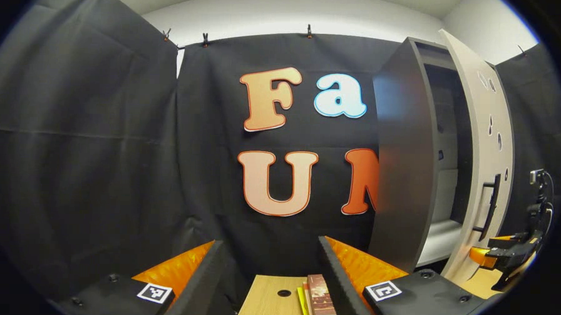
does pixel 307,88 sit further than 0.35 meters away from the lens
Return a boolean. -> True
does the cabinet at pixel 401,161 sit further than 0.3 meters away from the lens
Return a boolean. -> True
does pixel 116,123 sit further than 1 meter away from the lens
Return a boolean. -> False
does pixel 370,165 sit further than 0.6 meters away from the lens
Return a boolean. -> True
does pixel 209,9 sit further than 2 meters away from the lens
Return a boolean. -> False
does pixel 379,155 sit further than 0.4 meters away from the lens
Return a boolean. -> True
